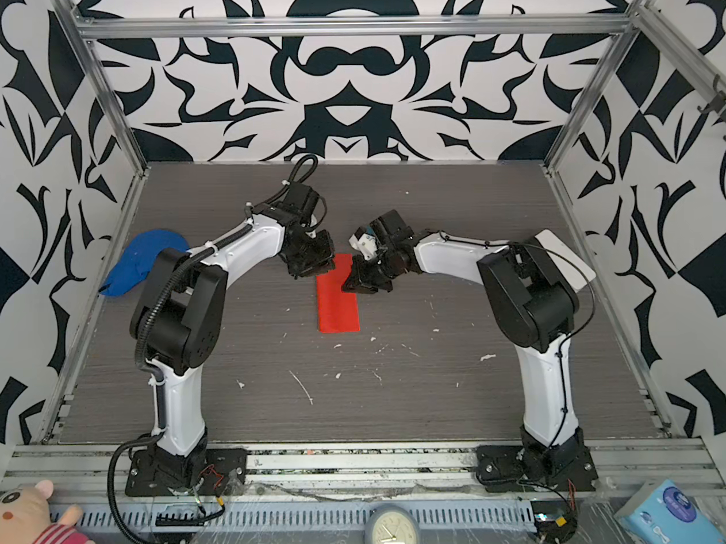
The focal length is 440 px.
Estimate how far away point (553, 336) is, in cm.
58.4
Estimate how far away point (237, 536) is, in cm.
69.6
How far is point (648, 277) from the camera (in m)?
0.925
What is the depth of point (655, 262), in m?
0.898
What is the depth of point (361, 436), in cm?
79.8
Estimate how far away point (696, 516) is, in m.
0.667
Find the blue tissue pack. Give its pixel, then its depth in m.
(662, 521), 0.664 m
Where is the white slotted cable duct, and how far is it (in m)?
(268, 514), 0.715 m
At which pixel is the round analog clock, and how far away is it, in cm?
(392, 531), 66.3 cm
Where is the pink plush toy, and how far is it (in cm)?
(22, 523), 64.3 cm
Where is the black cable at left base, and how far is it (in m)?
(107, 477), 0.702 m
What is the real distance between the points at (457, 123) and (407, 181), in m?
0.213
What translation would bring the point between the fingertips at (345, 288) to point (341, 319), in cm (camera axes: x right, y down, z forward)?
-1.0, 5.8, -4.4
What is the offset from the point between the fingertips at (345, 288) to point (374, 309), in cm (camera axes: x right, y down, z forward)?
6.4, 4.2, -2.8
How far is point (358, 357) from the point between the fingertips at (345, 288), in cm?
15.7
